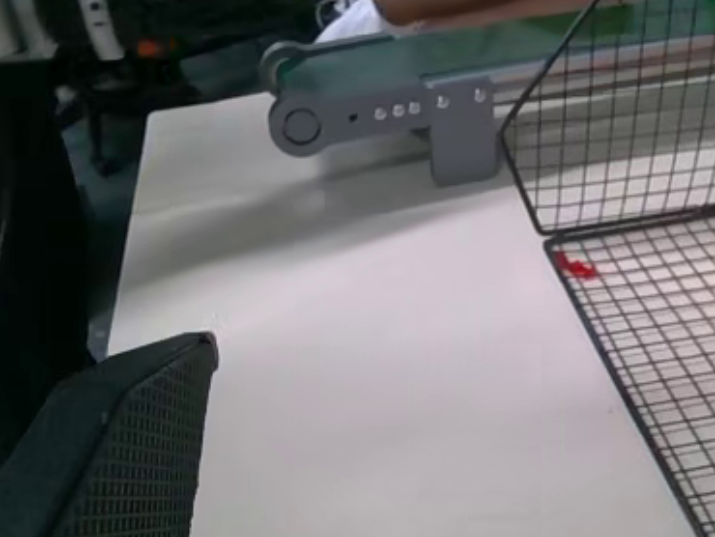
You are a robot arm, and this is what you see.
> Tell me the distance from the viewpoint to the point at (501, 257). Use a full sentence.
In this image, the depth of the point at (501, 257) is roughly 42.6 centimetres.
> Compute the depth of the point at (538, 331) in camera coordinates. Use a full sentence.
From where the picture was taken, the point at (538, 331) is about 36.8 centimetres away.
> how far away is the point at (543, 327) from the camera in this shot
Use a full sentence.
The distance from the camera to the point at (543, 327) is 37.0 centimetres.
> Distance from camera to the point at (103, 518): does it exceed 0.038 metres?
Yes
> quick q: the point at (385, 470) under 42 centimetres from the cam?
Yes
